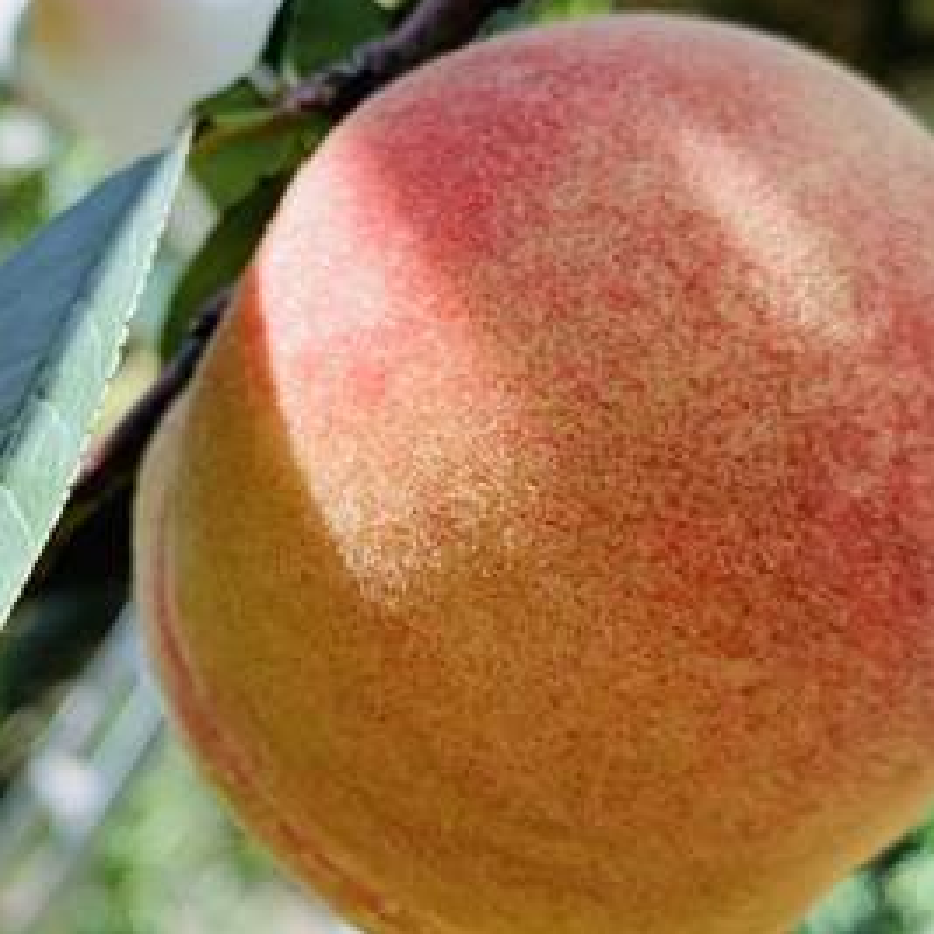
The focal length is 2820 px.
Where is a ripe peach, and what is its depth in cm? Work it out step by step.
Position in the image: (606, 505)
Opposite edges: (376, 932), (844, 71)
Size in the image = √((844 − 376)² + (932 − 71)²) = 980 px
Real size ≈ 8.2 cm
Distance = focal length × real size / size in the image = 2820 × 8.2 / 980 = 23.6 cm
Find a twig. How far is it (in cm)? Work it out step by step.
Position in the image: (134, 432)
Opposite edges: (40, 578), (229, 292)
Size in the image = √((229 − 40)² + (578 − 292)²) = 343 px
Real size ≈ 3.3 cm
Distance = focal length × real size / size in the image = 2820 × 3.3 / 343 = 27.1 cm
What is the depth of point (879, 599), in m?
0.235
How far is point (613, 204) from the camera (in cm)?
23.4
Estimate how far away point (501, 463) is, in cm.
23.0
